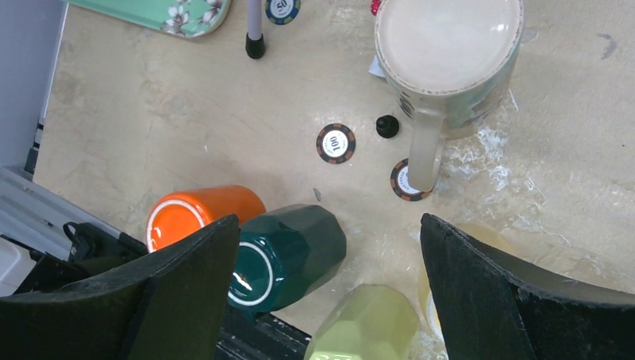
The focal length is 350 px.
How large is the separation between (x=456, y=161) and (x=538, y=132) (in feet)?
0.22

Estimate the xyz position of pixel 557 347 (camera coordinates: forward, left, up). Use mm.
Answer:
(61, -44, -30)

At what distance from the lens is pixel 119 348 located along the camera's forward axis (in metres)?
0.07

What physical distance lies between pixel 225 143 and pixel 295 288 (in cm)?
19.9

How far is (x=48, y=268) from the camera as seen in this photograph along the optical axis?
32.6cm

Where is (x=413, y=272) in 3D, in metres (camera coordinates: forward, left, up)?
(0.316, -0.089, -0.085)

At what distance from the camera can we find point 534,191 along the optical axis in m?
0.28

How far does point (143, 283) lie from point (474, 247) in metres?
0.09

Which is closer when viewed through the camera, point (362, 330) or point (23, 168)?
point (362, 330)

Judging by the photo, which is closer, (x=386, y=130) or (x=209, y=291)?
(x=209, y=291)

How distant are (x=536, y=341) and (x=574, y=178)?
0.26 metres

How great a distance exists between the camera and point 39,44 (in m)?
0.51

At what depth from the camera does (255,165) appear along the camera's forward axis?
0.38 m

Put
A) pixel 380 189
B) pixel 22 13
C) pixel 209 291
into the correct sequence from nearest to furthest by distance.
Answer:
pixel 209 291 → pixel 380 189 → pixel 22 13

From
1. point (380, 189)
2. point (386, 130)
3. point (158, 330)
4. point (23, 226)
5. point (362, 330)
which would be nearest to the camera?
point (158, 330)

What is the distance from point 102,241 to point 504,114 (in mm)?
486

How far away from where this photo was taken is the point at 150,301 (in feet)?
0.26

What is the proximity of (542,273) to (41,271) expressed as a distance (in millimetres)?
393

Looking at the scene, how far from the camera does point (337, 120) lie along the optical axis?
0.34m

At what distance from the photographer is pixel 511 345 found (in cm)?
7.5

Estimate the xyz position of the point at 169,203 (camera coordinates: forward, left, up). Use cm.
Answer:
(31.3, 13.2, -2.1)

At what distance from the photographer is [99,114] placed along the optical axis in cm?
46.8

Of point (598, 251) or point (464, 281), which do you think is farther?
point (598, 251)
